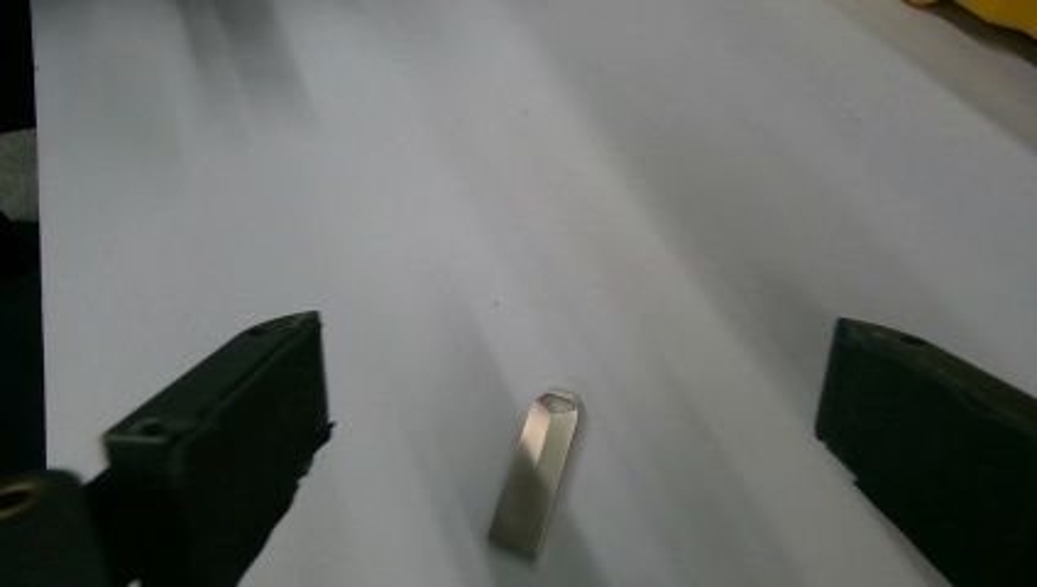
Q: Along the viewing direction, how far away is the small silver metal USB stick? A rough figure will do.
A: It's about 5 inches away.
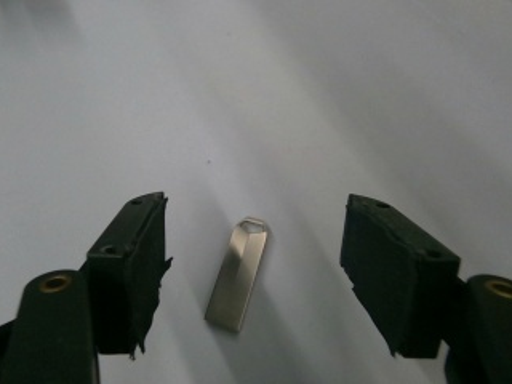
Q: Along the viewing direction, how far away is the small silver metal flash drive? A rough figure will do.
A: It's about 5 inches away.
